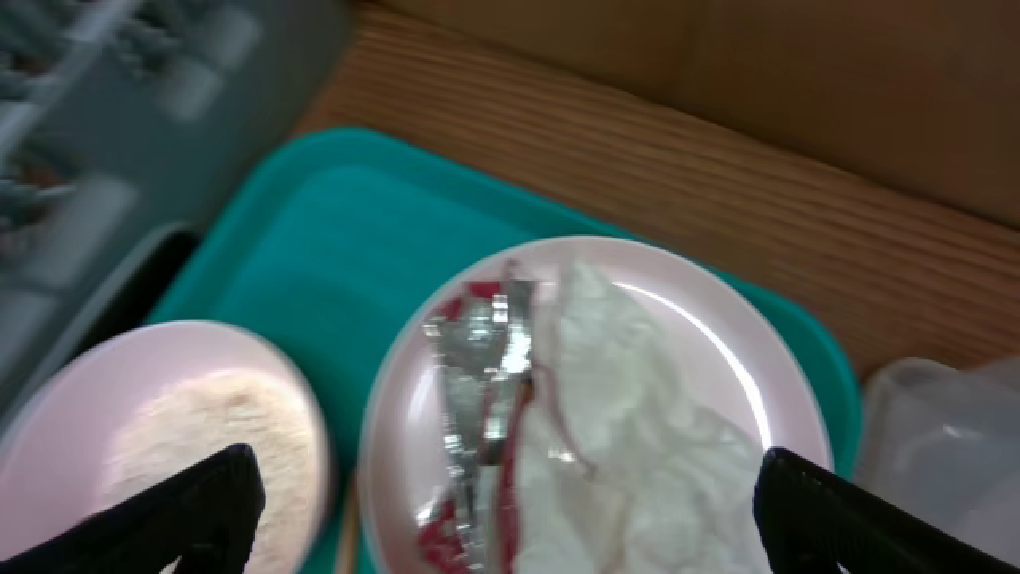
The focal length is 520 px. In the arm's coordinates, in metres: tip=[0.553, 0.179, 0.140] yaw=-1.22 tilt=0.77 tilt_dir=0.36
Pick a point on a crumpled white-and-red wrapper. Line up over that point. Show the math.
Crumpled white-and-red wrapper: pixel (614, 423)
Spot straight below the gripper: (509, 471)
Gap right in the picture ≈ 0.045 m
Gap up in the picture ≈ 0.020 m
Picture right, in the arm's axes = (cos(yaw), sin(yaw)) = (cos(-1.22), sin(-1.22)) = (0.344, -0.939)
Picture up, in the arm's axes = (-sin(yaw), cos(yaw)) = (0.939, 0.344)
Move = gap right × picture right + gap up × picture up = 0.045 × (0.344, -0.939) + 0.020 × (0.939, 0.344) = (0.034, -0.035) m
Target = tip + move = (0.553, 0.179) + (0.034, -0.035) = (0.587, 0.144) m
Length of the move = √(0.034² + (-0.035)²) = 0.049 m
Lined up before moving (within 0.02 m)? 0.049 ≥ 0.02, so no
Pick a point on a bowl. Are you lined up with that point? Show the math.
Bowl: pixel (190, 431)
Spot straight below the gripper: (509, 471)
Gap right in the picture ≈ -0.131 m
Gap up in the picture ≈ 0.014 m
Picture right, in the arm's axes = (cos(yaw), sin(yaw)) = (cos(-1.22), sin(-1.22)) = (0.344, -0.939)
Picture up, in the arm's axes = (-sin(yaw), cos(yaw)) = (0.939, 0.344)
Move = gap right × picture right + gap up × picture up = -0.131 × (0.344, -0.939) + 0.014 × (0.939, 0.344) = (-0.032, 0.128) m
Target = tip + move = (0.553, 0.179) + (-0.032, 0.128) = (0.521, 0.307) m
Length of the move = √((-0.032)² + 0.128²) = 0.132 m
Lined up (within 0.02 m)? 0.132 ≥ 0.02, so no
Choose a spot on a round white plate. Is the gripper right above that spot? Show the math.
Round white plate: pixel (749, 359)
Spot straight below the gripper: (509, 471)
Gap right in the picture ≈ 0.104 m
Gap up in the picture ≈ 0.045 m
Picture right, in the arm's axes = (cos(yaw), sin(yaw)) = (cos(-1.22), sin(-1.22)) = (0.344, -0.939)
Picture up, in the arm's axes = (-sin(yaw), cos(yaw)) = (0.939, 0.344)
Move = gap right × picture right + gap up × picture up = 0.104 × (0.344, -0.939) + 0.045 × (0.939, 0.344) = (0.078, -0.082) m
Target = tip + move = (0.553, 0.179) + (0.078, -0.082) = (0.631, 0.097) m
Length of the move = √(0.078² + (-0.082)²) = 0.113 m
Lined up (within 0.02 m)? 0.113 ≥ 0.02, so no
